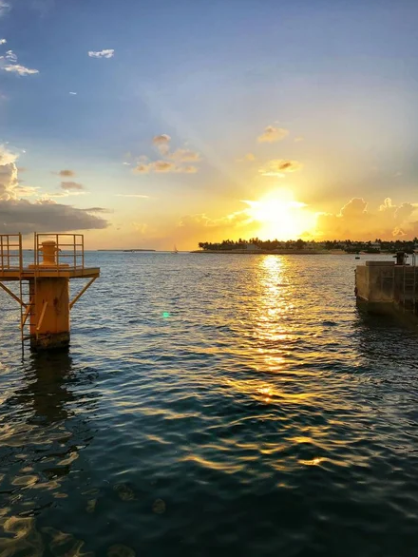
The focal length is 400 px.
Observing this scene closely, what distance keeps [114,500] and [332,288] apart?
5488 cm

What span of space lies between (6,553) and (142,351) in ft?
46.4

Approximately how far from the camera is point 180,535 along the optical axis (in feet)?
23.2

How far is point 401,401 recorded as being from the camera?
1362 centimetres

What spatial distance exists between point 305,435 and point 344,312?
85.3 ft

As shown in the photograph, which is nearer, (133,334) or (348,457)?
(348,457)

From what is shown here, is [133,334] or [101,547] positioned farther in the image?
[133,334]

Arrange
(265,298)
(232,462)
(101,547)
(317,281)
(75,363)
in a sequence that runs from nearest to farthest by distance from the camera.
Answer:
1. (101,547)
2. (232,462)
3. (75,363)
4. (265,298)
5. (317,281)

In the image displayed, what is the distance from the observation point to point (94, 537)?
7.04 m

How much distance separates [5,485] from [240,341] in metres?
16.1

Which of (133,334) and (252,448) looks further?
(133,334)

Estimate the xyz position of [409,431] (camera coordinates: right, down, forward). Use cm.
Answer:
(567, 431, 1125)

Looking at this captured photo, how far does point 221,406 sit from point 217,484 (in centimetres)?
453

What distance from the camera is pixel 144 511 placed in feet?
25.3

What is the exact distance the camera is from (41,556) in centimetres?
663

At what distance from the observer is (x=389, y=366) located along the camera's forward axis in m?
18.4

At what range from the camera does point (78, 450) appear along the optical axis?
10268mm

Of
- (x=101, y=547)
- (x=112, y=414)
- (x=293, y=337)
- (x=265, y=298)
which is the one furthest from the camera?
(x=265, y=298)

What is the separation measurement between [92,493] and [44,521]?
1051 mm

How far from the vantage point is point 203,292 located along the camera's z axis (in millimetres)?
53760

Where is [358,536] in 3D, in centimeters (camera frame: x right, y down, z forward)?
(265, 457, 707)

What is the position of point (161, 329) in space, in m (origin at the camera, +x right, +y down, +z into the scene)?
(-3.24, 3.45, 26.90)

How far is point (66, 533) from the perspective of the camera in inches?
283
